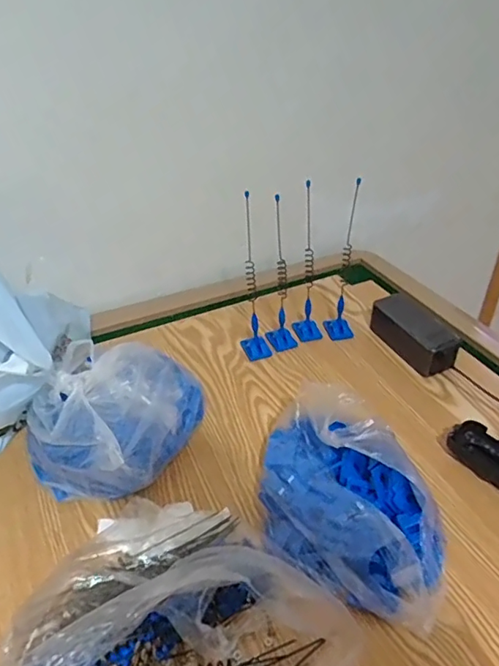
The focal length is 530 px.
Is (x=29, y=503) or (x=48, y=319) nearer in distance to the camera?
(x=29, y=503)

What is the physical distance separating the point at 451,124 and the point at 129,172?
80.6 cm

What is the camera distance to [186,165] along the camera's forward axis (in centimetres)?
126.2

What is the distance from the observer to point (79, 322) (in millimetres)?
757

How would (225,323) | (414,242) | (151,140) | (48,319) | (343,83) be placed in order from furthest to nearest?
(414,242) > (343,83) > (151,140) > (225,323) > (48,319)

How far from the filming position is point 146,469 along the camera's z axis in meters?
0.52

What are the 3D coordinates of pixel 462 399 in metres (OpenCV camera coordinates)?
(0.272, 0.086, 0.674)

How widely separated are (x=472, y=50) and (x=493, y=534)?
1063 millimetres

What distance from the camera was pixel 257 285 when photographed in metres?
0.71

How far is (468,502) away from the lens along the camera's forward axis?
55.6cm

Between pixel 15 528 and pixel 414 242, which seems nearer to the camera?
pixel 15 528

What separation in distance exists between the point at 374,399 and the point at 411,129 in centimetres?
101.7

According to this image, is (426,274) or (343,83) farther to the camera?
(426,274)

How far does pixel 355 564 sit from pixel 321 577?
0.109 feet

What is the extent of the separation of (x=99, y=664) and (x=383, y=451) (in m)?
0.30

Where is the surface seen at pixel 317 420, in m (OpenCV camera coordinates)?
(0.067, 0.086, 0.517)

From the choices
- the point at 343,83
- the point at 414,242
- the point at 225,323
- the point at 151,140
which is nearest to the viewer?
the point at 225,323

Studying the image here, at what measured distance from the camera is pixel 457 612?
0.47 metres

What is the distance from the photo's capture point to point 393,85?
1357 millimetres

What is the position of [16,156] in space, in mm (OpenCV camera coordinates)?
(-383, -289, 865)

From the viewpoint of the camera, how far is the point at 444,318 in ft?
2.74

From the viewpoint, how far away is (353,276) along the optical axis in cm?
91.3

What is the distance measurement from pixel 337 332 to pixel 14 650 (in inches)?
21.48
